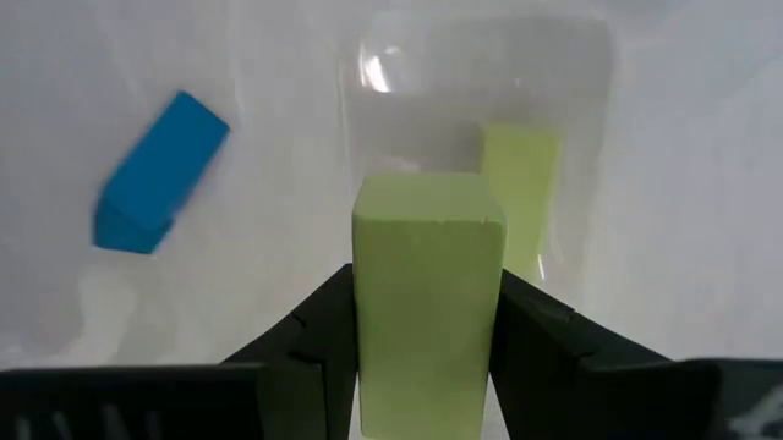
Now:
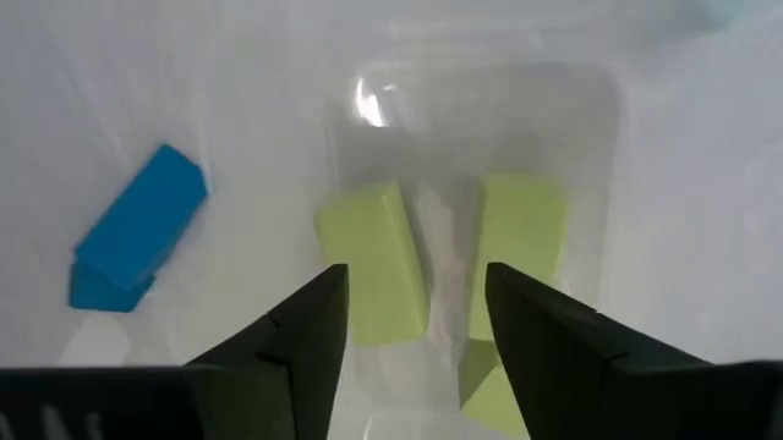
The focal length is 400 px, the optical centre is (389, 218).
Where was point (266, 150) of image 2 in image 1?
[279, 100]
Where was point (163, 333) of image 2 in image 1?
[181, 273]
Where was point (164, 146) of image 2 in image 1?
[181, 93]
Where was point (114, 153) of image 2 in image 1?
[134, 101]
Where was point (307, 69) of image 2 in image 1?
[319, 20]
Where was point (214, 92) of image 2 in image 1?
[230, 42]
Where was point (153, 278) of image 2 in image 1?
[172, 221]
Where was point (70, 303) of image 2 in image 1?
[95, 243]
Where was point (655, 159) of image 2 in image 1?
[642, 113]
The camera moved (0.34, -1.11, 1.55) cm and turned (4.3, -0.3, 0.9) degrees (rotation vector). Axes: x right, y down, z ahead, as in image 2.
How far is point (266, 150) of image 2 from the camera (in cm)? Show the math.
In image 1: (279, 100)
Lens distortion: small
With the camera's turn undone = (279, 100) rotated by (-4.3, 0.3, -0.9) degrees = (282, 134)
Shift in x = 282 - 266 = 16 px
Pixels from centre = 282 - 389 = -107 px
Depth = (focal length · move right - pixels from centre · move ahead) / shift = (400 · 0.34 - (-107) · 1.55) / 16 = (136 - (-165.85)) / 16 = 301.85 / 16 = 18.9 cm
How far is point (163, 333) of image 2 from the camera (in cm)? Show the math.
In image 1: (181, 273)
Lens distortion: small
With the camera's turn undone = (181, 273) rotated by (-4.3, 0.3, -0.9) degrees = (182, 307)
Shift in y = 307 - 333 = -26 px
Pixels from centre = 307 - 218 = 89 px
Depth = (focal length · move down - pixels from centre · move ahead) / shift = (400 · (-1.11) - 89 · 1.55) / (-26) = (-444 - 137.95) / (-26) = -581.95 / (-26) = 22.4 cm
